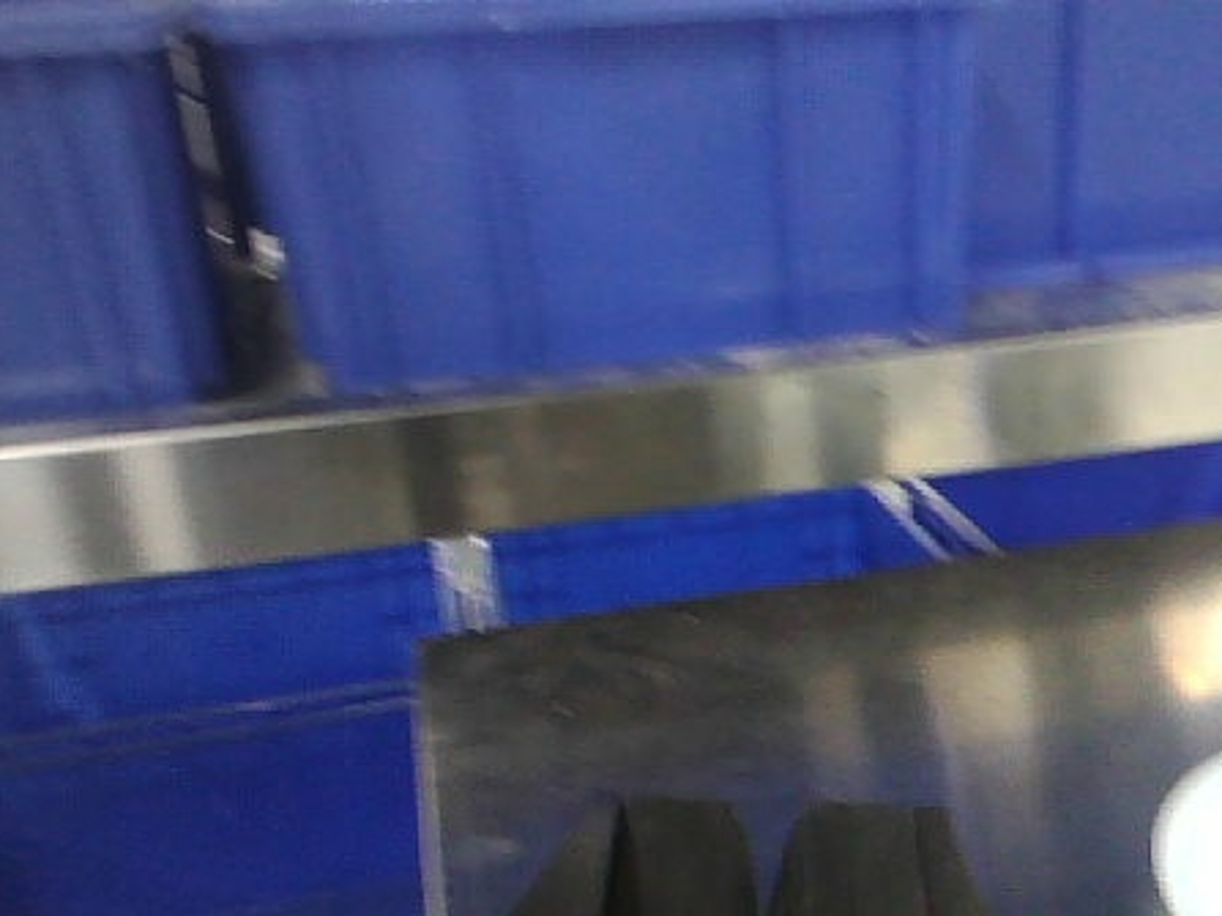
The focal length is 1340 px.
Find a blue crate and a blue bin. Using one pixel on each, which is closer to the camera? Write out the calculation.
Blue crate: pixel (550, 184), depth ≈ 62.5 cm
Blue bin: pixel (1152, 129), depth ≈ 78.7 cm
Comparison: 62.5 < 78.7
Closer to the camera: blue crate
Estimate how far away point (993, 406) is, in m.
0.634
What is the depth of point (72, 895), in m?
1.017
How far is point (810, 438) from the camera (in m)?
0.615
